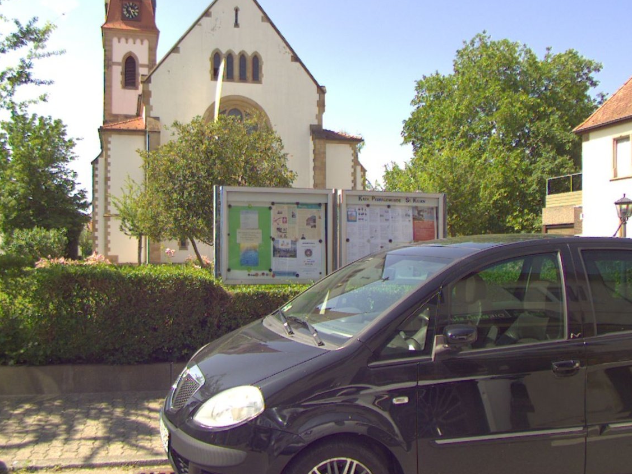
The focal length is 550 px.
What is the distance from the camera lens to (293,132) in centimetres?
3808

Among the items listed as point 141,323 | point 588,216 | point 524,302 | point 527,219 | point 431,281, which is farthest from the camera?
point 527,219

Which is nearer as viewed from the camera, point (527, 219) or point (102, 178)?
point (102, 178)

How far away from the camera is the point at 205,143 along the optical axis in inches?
548

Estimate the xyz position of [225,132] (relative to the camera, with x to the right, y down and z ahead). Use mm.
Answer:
(-2448, -2696, 14654)

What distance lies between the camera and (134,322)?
5.46m

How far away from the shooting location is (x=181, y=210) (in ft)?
46.6

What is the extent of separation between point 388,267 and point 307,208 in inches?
116

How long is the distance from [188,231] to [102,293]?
29.2 feet

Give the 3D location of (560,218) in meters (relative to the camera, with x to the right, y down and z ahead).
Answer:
(13.56, -0.99, 33.74)

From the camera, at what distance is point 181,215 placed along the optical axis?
14.1 meters

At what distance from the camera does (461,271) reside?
10.5ft

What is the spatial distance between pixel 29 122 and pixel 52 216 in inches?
338

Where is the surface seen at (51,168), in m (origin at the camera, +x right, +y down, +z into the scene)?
(-18.96, -4.78, 37.37)

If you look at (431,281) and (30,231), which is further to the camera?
(30,231)

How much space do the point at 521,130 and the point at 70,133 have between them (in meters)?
37.0

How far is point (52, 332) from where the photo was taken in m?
5.14

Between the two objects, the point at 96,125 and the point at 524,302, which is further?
the point at 96,125

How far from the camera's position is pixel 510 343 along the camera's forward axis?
12.5 ft

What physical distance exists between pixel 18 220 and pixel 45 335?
36132 millimetres

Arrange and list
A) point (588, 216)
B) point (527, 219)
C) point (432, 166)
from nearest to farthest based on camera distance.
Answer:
point (432, 166) < point (588, 216) < point (527, 219)

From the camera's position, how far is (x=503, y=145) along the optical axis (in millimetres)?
49803

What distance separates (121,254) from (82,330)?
1195 inches
